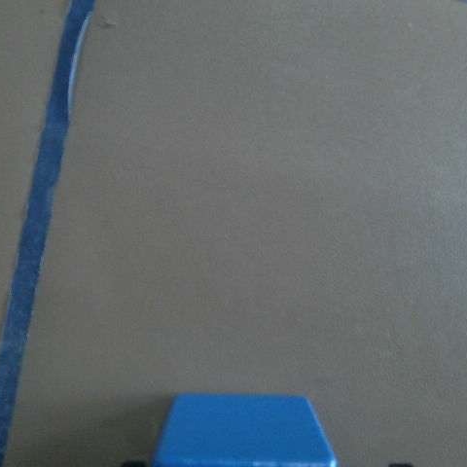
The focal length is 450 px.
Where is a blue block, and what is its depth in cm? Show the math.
Position in the image: (212, 430)
Edge pixels: (162, 430), (322, 430)
Apparent size = 322 - 162 = 160 px
True size ≈ 4.8 cm
Distance from the camera = focal length * true size / apparent size = 450 * 4.8 / 160 = 13.5 cm
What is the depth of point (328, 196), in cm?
17.0
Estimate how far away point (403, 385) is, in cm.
16.9
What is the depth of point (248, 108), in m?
0.170
